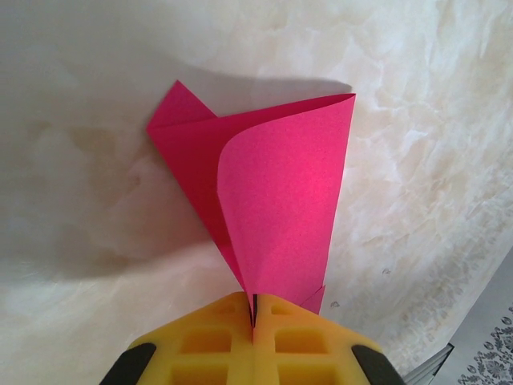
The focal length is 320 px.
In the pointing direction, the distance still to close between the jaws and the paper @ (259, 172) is 3 cm.
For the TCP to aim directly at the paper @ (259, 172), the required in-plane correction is 0 cm right and 3 cm up.
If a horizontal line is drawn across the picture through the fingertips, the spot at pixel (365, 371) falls below it.
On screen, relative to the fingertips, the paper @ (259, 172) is higher.
